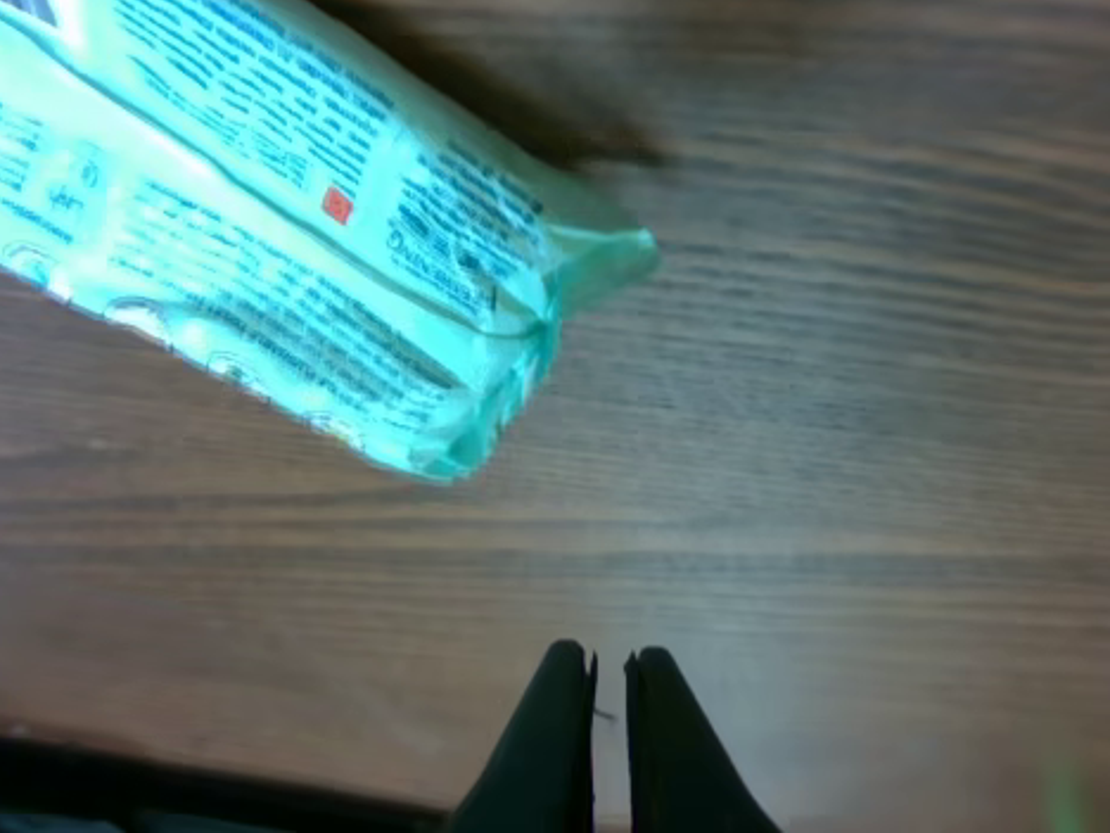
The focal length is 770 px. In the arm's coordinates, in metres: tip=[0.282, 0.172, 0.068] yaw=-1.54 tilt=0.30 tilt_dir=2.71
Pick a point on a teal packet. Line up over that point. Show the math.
Teal packet: pixel (155, 136)
Where the gripper would land: (684, 336)
Gap right in the image ≈ -0.082 m
Gap up in the image ≈ 0.045 m
Image right, in the arm's axes = (cos(yaw), sin(yaw)) = (cos(-1.54), sin(-1.54)) = (0.031, -1.000)
Image up, in the arm's axes = (-sin(yaw), cos(yaw)) = (1.000, 0.031)
Move = gap right × image right + gap up × image up = -0.082 × (0.031, -1.000) + 0.045 × (1.000, 0.031) = (0.042, 0.083) m
Goal = tip + move = (0.282, 0.172) + (0.042, 0.083) = (0.324, 0.255) m
Length of the move = √(0.042² + 0.083²) = 0.093 m
Lined up already (within 0.02 m)? 0.093 ≥ 0.02, so no
